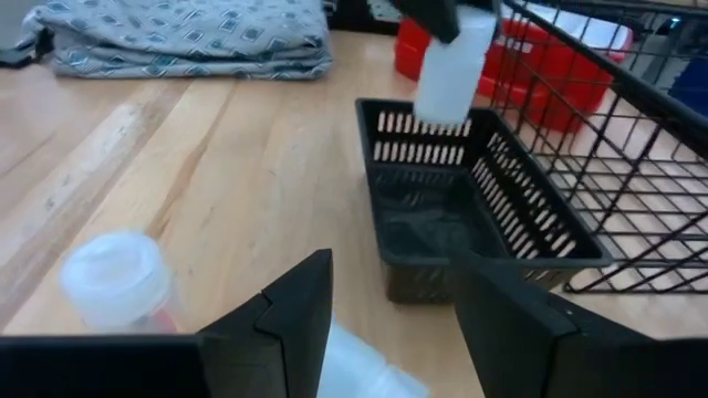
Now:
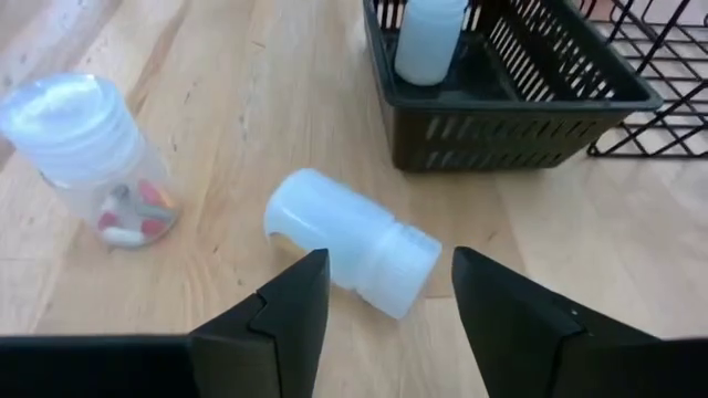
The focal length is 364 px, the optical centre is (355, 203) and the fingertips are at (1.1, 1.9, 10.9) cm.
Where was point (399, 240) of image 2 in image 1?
[390, 386]
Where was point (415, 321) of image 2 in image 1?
out of view
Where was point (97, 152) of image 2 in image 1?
[135, 302]
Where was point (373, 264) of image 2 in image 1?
out of view
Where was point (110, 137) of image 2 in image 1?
[147, 289]
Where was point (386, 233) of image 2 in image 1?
[378, 379]
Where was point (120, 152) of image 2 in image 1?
[153, 299]
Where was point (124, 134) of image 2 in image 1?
[158, 284]
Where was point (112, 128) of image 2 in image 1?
[149, 282]
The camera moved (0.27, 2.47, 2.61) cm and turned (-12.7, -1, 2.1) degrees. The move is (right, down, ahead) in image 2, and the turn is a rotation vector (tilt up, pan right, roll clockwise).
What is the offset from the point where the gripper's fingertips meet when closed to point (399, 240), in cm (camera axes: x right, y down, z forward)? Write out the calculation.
Match in image 1: (390, 386)
Lens distortion: small
Corrected for the turn = (390, 386) rotated by (12.7, 1, -2.1) degrees = (398, 293)
Parallax in y = 293 − 240 = 53 px
Pixels from centre = 293 − 203 = 90 px
Depth = (focal length × move down − pixels from centre × move ahead) ÷ parallax = (364 × 2.47 − 90 × 2.61) ÷ 53 = (899.08 − 234.9) ÷ 53 = 664.18 ÷ 53 = 12.5 cm
Right of the camera = (x − centre x) × depth ÷ focal length = (399 − 355) × 12.5 ÷ 364 = 1.5 cm
Down from the camera = (y − centre y) × depth ÷ focal length = (240 − 203) × 12.5 ÷ 364 = 1.3 cm
From the fingertips = (right, down, depth) − fingertips = (1.5, 1.3, 12.5) − (1.1, 1.9, 10.9) = (0.4, -0.6, 1.6) cm
Between the fingers? no
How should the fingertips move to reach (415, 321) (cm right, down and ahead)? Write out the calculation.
Match in image 1: out of view, so can't triangulate
Depth by eye ≈ 14.0 cm
Right of the camera = (x − centre x) × depth ÷ focal length = (415 − 355) × 14.0 ÷ 364 = 2.3 cm
Down from the camera = (y − centre y) × depth ÷ focal length = (321 − 203) × 14.0 ÷ 364 = 4.5 cm
From the fingertips = (right, down, depth) − fingertips = (2.3, 4.5, 14.0) − (1.1, 1.9, 10.9) = (1.2, 2.6, 3.1) cm
Between the fingers? no
